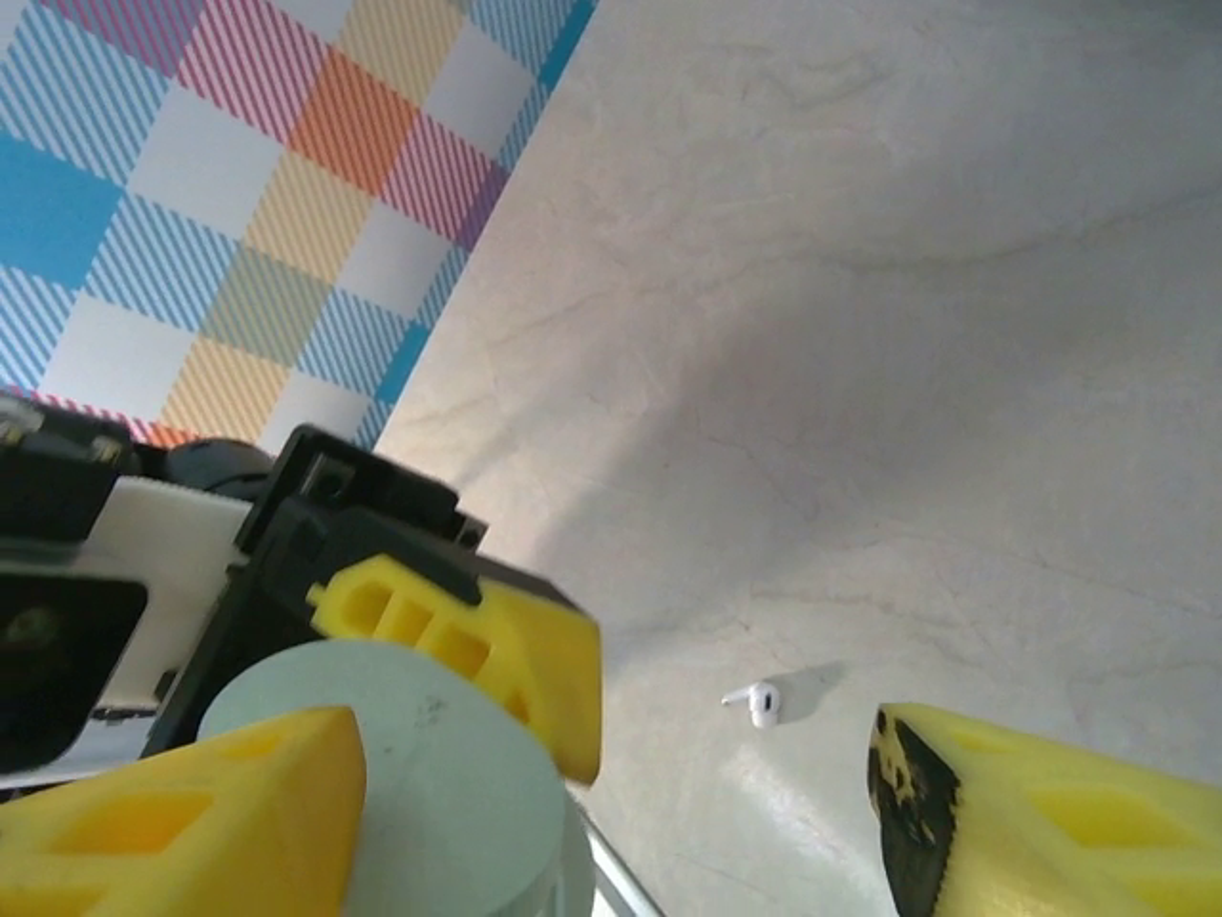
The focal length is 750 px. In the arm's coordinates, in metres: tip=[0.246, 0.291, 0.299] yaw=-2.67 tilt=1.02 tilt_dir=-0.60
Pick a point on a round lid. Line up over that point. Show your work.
Round lid: at (384, 784)
Going straight down, the gripper lands at: (1055, 756)
Error right in the image ≈ -0.027 m
Error up in the image ≈ -0.004 m
Image right, in the arm's axes = (cos(yaw), sin(yaw)) = (cos(-2.67), sin(-2.67)) = (-0.891, -0.454)
Image up, in the arm's axes = (-sin(yaw), cos(yaw)) = (0.454, -0.891)
Move = error right × image right + error up × image up = -0.027 × (-0.891, -0.454) + (-0.004) × (0.454, -0.891) = (0.022, 0.016) m
New position = tip + move = (0.246, 0.291) + (0.022, 0.016) = (0.268, 0.307) m
Length of the move = √(0.022² + 0.016²) = 0.027 m
Already lined up (within 0.02 m)? 0.027 ≥ 0.02, so no
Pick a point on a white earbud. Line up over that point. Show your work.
White earbud: at (762, 705)
Going straight down, the gripper lands at: (1055, 756)
Error right in the image ≈ -0.126 m
Error up in the image ≈ 0.026 m
Image right, in the arm's axes = (cos(yaw), sin(yaw)) = (cos(-2.67), sin(-2.67)) = (-0.891, -0.454)
Image up, in the arm's axes = (-sin(yaw), cos(yaw)) = (0.454, -0.891)
Move = error right × image right + error up × image up = -0.126 × (-0.891, -0.454) + 0.026 × (0.454, -0.891) = (0.124, 0.034) m
New position = tip + move = (0.246, 0.291) + (0.124, 0.034) = (0.370, 0.325) m
Length of the move = √(0.124² + 0.034²) = 0.129 m
Already lined up (within 0.02 m)? 0.129 ≥ 0.02, so no
